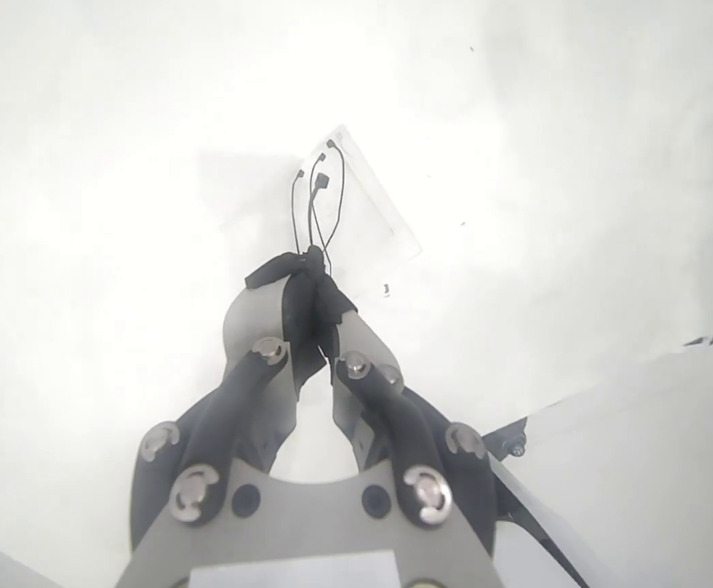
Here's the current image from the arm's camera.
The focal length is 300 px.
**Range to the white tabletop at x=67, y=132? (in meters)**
0.166 meters.

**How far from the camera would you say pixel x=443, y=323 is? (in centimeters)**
28.2 centimeters.

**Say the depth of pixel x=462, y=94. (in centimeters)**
21.2 centimeters.

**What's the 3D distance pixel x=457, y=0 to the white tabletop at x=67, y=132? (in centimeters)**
25.6 centimeters.

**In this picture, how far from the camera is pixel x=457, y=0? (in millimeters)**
191 millimeters.

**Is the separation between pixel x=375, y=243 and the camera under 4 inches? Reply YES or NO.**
NO.

